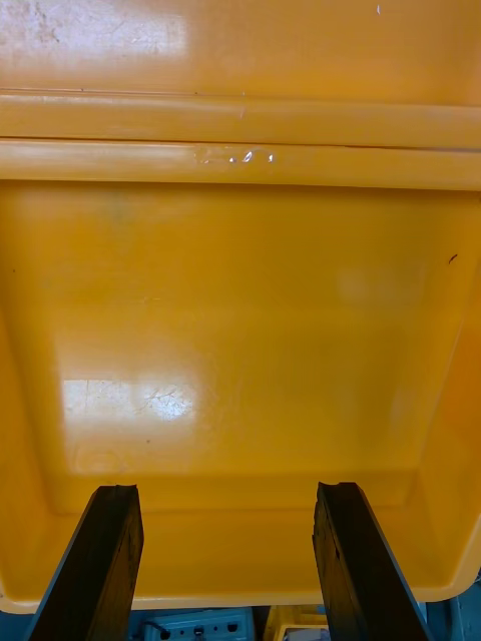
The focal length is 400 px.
Operator: Tell me if point (x=191, y=403) is beyond 20 centimetres from the camera.
Robot: yes
Operator: Tell me if point (x=118, y=203) is beyond 9 centimetres from the camera.
Robot: yes
Operator: Tell me if the yellow bin located at (x=242, y=330) is beyond 40 centimetres from the camera.
Robot: no
Operator: Tell me if point (x=456, y=548) is beyond 10 centimetres from the camera.
Robot: yes
Operator: Tell me if point (x=238, y=216) is beyond 10 centimetres from the camera.
Robot: yes
Operator: Tell me if point (x=322, y=53) is beyond 50 centimetres from the camera.
Robot: no
Operator: What's the range from the camera to point (x=168, y=297)? Round it. Say it as you would aloud.
Robot: twenty-five centimetres
